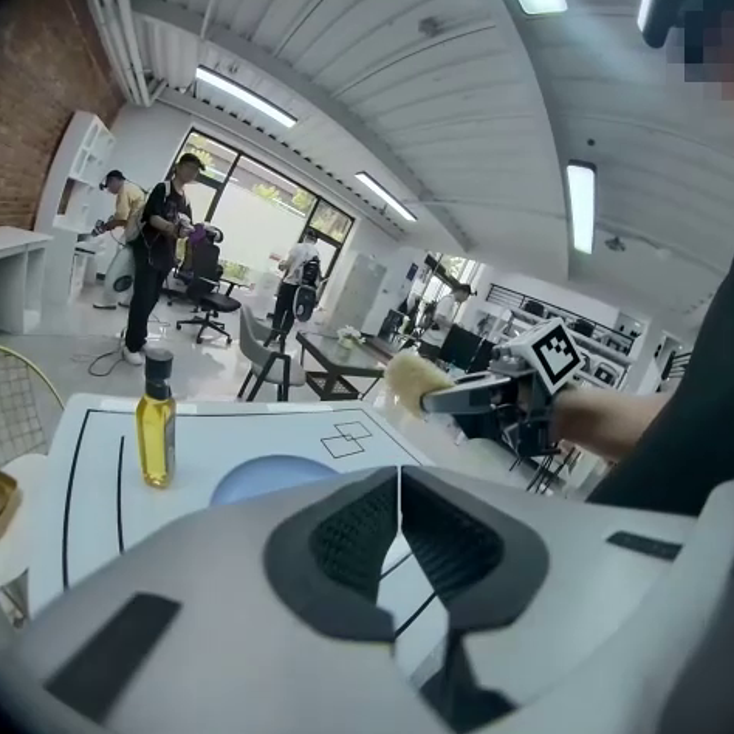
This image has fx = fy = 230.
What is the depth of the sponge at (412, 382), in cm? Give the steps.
Physical size ≈ 6.0 cm
Edge pixels: (397, 398), (431, 364)
Size in pixels = sqrt((431 - 397)^2 + (398 - 364)^2) = 48 px
Depth = focal length * physical size / size in pixels = 230 * 6.0 / 48 = 28.8 cm
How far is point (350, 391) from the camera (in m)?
1.98
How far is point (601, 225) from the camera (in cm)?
177.4
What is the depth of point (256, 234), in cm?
342.9
